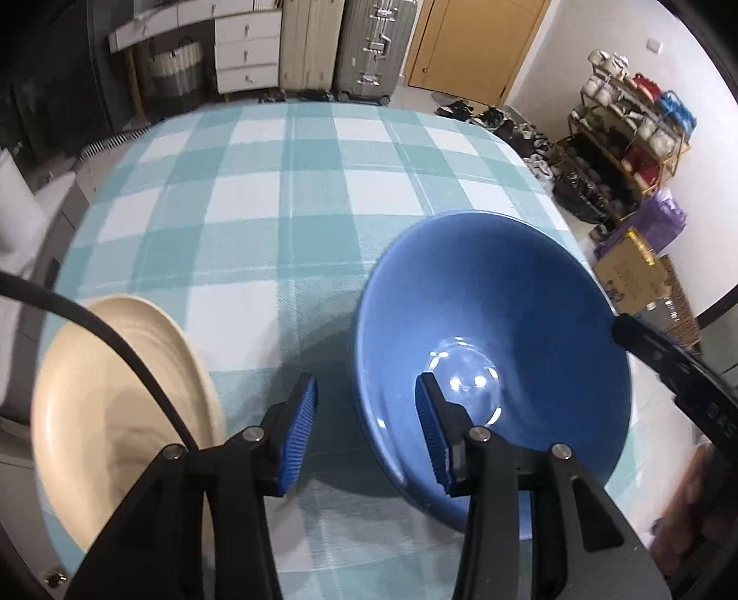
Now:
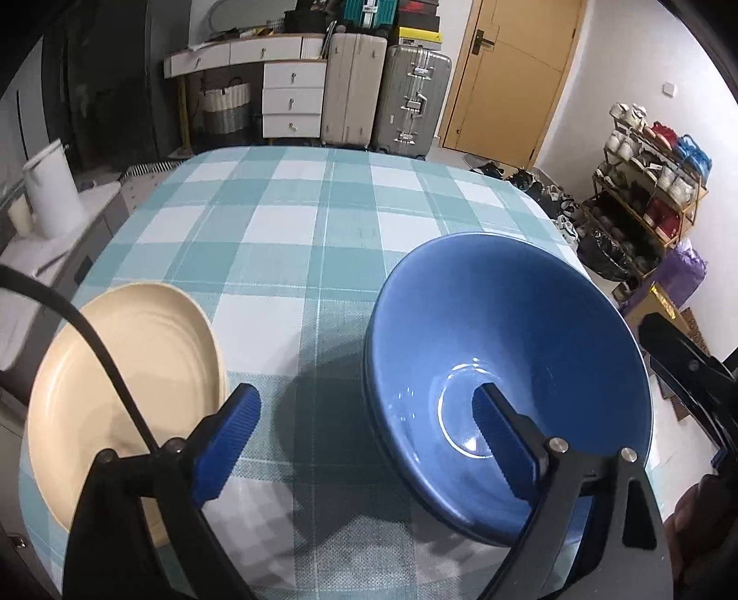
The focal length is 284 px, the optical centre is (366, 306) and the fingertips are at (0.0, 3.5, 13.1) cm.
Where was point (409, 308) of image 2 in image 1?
[394, 297]
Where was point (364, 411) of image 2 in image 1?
[349, 398]
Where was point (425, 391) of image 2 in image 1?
[407, 373]
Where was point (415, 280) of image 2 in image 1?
[400, 271]
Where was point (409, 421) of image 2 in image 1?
[388, 409]
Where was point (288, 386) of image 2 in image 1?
[273, 378]
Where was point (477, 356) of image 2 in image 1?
[461, 334]
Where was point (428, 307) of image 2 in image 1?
[412, 293]
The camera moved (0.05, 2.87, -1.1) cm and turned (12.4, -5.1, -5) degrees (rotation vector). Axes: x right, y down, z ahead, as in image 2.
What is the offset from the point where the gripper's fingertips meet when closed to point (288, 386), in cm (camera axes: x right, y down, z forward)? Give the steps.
Same point in image 1: (273, 378)
Lens distortion: small
Corrected for the turn = (273, 378) rotated by (-12.4, 5.1, 5) degrees = (285, 437)
Disparity in y = 437 - 386 = 51 px
Pixels from centre = 437 - 306 = 131 px
Depth = (focal length * move down - pixels from centre * move ahead) / disparity = (284 * 2.87 - 131 * (-1.1)) / 51 = (815.08 - (-144.1)) / 51 = 959.18 / 51 = 18.8 cm
Right of the camera ~ -5.4 cm
Down from the camera ~ 5.6 cm
From the fingertips = (right, down, depth) - fingertips = (-5.4, 5.6, 18.8) - (0.0, 3.5, 13.1) = (-5.4, 2.1, 5.7) cm
Is that point where the fingertips would close? no
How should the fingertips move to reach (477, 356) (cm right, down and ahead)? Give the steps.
Same point in image 1: (461, 334)
Lens distortion: small
Corrected for the turn = (461, 334) rotated by (-12.4, 5.1, 5) degrees = (490, 411)
Disparity in y = 411 - 356 = 55 px
Pixels from centre = 411 - 306 = 105 px
Depth = (focal length * move down - pixels from centre * move ahead) / disparity = (284 * 2.87 - 105 * (-1.1)) / 55 = (815.08 - (-115.5)) / 55 = 930.58 / 55 = 16.9 cm
Right of the camera ~ 7.1 cm
Down from the camera ~ 3.2 cm
From the fingertips = (right, down, depth) - fingertips = (7.1, 3.2, 16.9) - (0.0, 3.5, 13.1) = (7.1, -0.3, 3.8) cm
Is that point where the fingertips would close? no
